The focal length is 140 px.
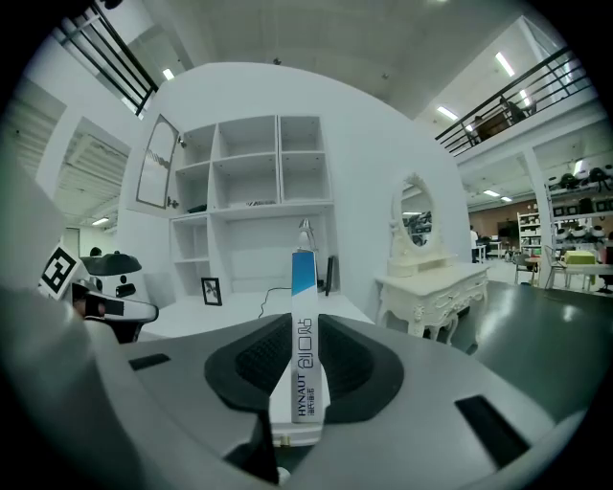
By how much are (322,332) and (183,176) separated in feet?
3.894

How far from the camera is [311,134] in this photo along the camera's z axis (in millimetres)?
931

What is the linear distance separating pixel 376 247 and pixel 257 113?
1.441 meters

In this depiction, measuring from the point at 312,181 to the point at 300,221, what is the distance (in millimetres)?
307

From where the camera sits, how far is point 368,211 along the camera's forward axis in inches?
40.56

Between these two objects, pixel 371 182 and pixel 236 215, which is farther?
pixel 371 182

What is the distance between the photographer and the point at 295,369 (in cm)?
9.3

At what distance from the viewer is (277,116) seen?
744 mm

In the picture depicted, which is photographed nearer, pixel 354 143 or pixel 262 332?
pixel 262 332

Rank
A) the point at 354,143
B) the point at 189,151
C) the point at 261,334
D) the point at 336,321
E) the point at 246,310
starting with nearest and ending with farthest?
the point at 261,334
the point at 336,321
the point at 246,310
the point at 189,151
the point at 354,143

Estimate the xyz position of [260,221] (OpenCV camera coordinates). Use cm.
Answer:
(-31.0, -15.6, 96.2)

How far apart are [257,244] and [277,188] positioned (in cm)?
41.3

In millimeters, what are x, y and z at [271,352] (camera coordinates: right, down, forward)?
(-21, 69, 78)

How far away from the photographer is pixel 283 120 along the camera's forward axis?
0.772 m

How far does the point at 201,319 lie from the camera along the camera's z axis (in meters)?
0.507

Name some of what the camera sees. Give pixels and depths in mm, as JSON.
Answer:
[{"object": "slim white-and-blue cardboard box", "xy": [303, 287], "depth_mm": 116}]

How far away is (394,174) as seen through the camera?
1.055m

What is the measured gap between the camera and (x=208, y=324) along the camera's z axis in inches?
18.32
